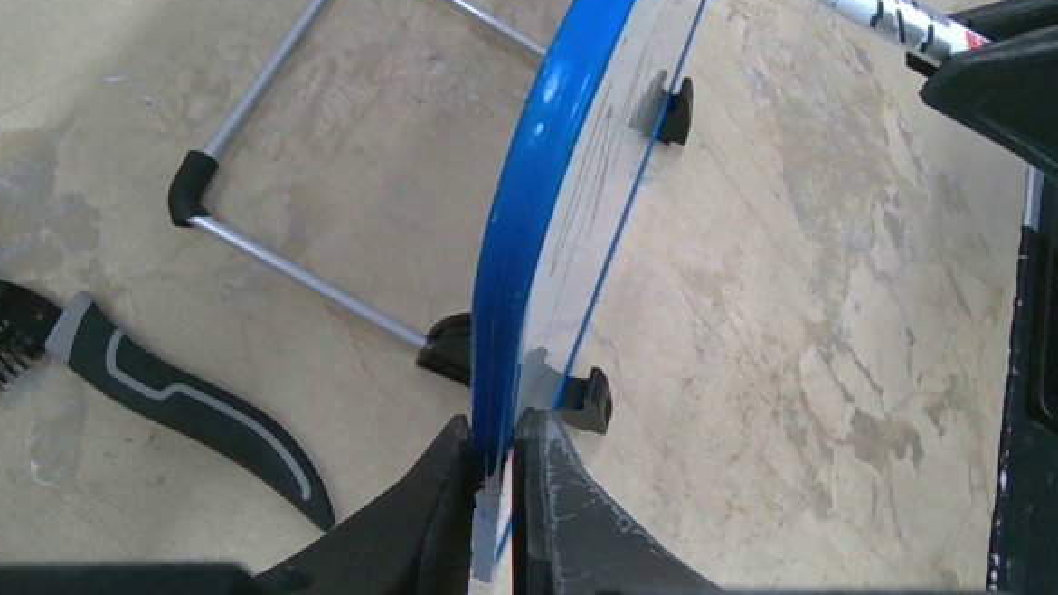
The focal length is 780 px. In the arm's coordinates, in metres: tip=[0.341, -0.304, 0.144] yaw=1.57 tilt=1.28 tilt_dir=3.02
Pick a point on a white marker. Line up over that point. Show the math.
White marker: at (870, 2)
Going straight down, the gripper lands at: (373, 515)
Gap right in the image ≈ 0.068 m
Gap up in the image ≈ 0.093 m
Image right, in the arm's axes = (cos(yaw), sin(yaw)) = (cos(1.57), sin(1.57)) = (0.001, 1.000)
Image up, in the arm's axes = (-sin(yaw), cos(yaw)) = (-1.000, 0.001)
Move = gap right × image right + gap up × image up = 0.068 × (0.001, 1.000) + 0.093 × (-1.000, 0.001) = (-0.093, 0.068) m
Goal = tip + move = (0.341, -0.304) + (-0.093, 0.068) = (0.248, -0.236) m
Distance to move = √((-0.093)² + 0.068²) = 0.115 m
Lined up before moving (within 0.02 m)? 0.115 ≥ 0.02, so no
